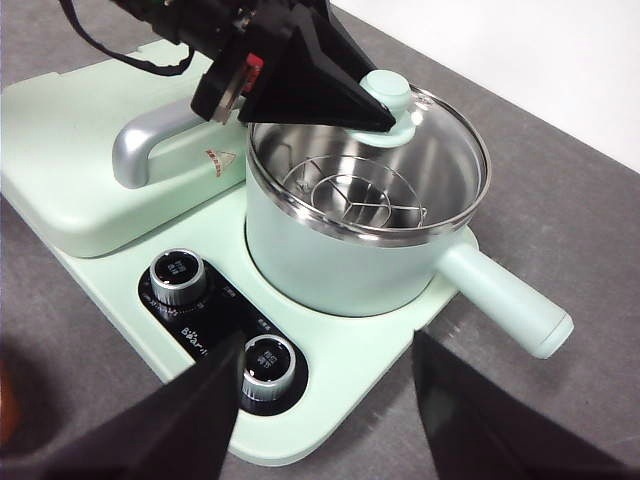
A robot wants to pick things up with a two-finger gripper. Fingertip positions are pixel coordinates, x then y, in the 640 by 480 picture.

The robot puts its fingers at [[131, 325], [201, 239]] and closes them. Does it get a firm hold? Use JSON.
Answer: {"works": false, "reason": "blocked"}

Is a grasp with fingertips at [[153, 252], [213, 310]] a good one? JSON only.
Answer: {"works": true}

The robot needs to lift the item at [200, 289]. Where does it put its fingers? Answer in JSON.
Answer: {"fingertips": [[150, 259], [204, 304]]}

